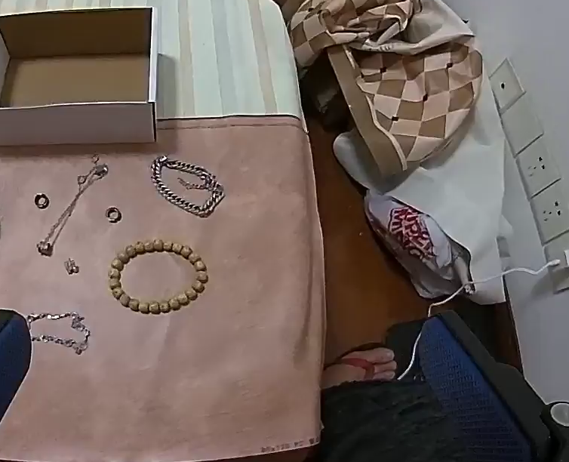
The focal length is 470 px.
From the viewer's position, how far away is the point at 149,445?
339 mm

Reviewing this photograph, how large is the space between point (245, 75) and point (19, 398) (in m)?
0.387

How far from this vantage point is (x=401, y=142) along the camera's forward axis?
77.3 centimetres

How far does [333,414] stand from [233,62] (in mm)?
402

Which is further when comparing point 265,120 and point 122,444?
point 265,120

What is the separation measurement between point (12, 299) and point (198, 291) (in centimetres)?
16.5

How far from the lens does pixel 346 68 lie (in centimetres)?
78.3

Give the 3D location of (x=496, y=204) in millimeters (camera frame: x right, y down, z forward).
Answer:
(385, -38, 781)

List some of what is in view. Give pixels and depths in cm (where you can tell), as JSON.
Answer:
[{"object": "bead bracelet", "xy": [158, 275]}, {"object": "open white box", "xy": [63, 79], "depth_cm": 42.9}, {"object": "thin chain", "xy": [71, 207]}]

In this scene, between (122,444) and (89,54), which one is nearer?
(122,444)

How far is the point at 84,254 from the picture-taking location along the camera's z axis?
380 mm

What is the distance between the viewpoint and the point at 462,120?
2.564 feet

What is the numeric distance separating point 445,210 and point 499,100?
274 millimetres

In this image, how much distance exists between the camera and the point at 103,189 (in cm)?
40.3

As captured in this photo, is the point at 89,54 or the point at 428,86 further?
the point at 428,86

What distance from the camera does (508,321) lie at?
86.1cm

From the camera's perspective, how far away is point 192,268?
0.398 metres

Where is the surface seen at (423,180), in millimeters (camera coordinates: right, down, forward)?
(251, -85, 808)
